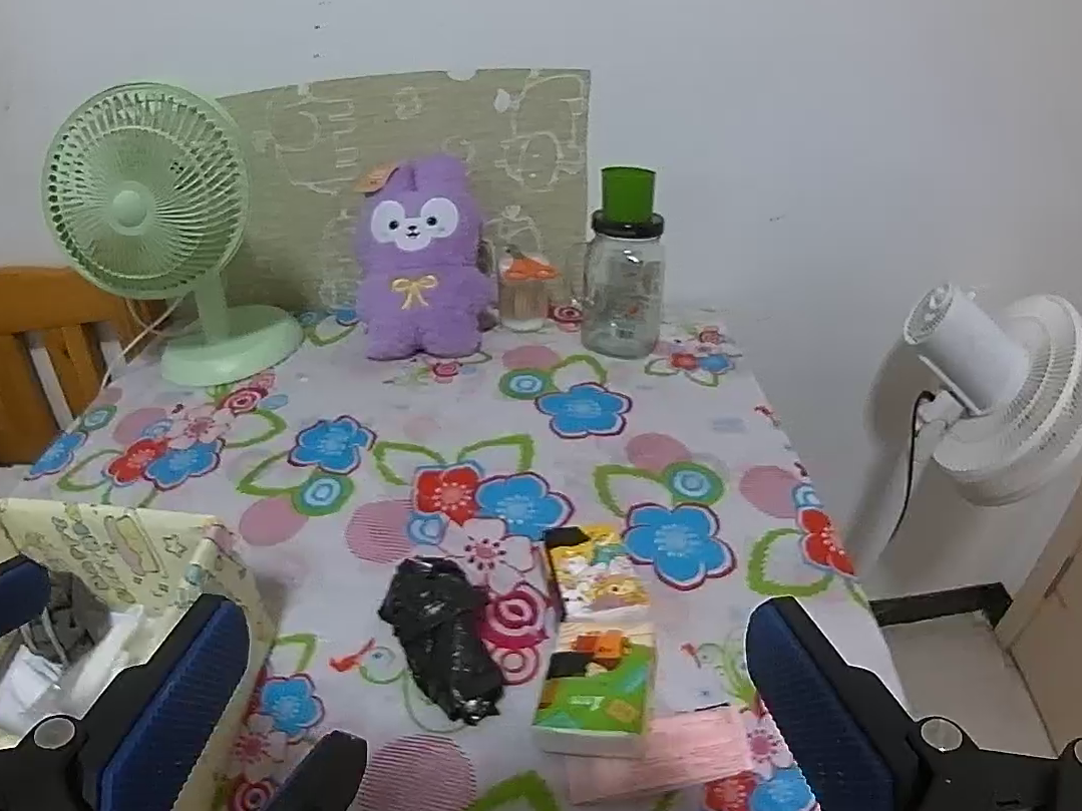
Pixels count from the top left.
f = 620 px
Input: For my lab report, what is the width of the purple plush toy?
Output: 124 mm.
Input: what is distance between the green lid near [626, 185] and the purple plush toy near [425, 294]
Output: 221 mm.
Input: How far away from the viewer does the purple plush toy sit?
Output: 598 mm.
